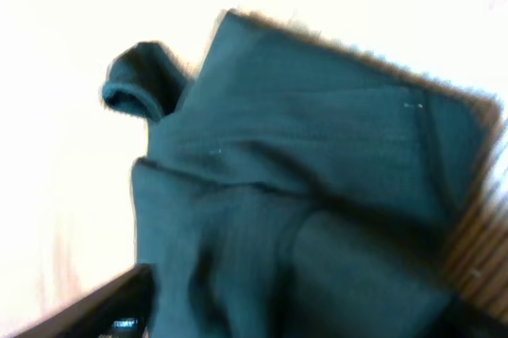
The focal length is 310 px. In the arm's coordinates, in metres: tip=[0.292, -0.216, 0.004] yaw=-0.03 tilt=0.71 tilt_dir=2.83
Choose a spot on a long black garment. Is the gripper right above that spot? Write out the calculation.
Long black garment: pixel (301, 174)
Spot straight below the gripper: (313, 253)
Gap right in the picture ≈ 0.004 m
Gap up in the picture ≈ 0.033 m
Picture right, in the arm's axes = (cos(yaw), sin(yaw)) = (cos(-0.03), sin(-0.03)) = (1.000, -0.030)
Picture up, in the arm's axes = (-sin(yaw), cos(yaw)) = (0.030, 1.000)
Move = gap right * picture right + gap up * picture up = 0.004 * (1.000, -0.030) + 0.033 * (0.030, 1.000) = (0.005, 0.033) m
Target = tip + move = (0.292, -0.216) + (0.005, 0.033) = (0.297, -0.183) m
Length of the move = sqrt(0.005^2 + 0.033^2) = 0.033 m
Lined up (within 0.02 m)? 0.033 >= 0.02, so no
